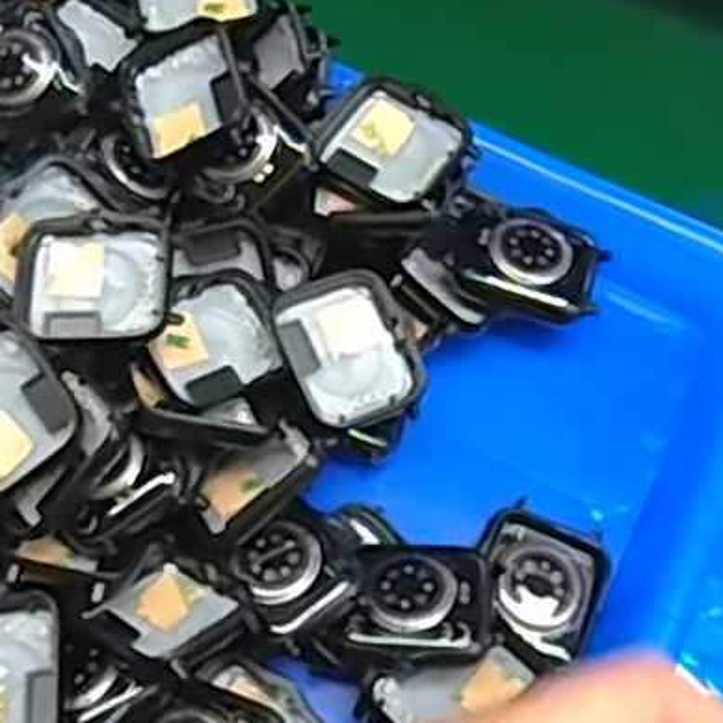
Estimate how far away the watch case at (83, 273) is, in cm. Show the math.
Edges: (16, 279), (170, 279)
Physical size ~ 4.3 cm
Apparent size = 170 - 16 = 154 px
Focal length ~ 1150 px
Distance = focal length * physical size / apparent size = 1150 * 4.3 / 154 = 32.1 cm
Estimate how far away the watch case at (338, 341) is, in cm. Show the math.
Edges: (315, 280), (381, 422)
Physical size ~ 4.5 cm
Apparent size = sqrt((381 - 315)**2 + (422 - 280)**2) = 157 px
Distance = focal length * physical size / apparent size = 1150 * 4.5 / 157 = 33.0 cm
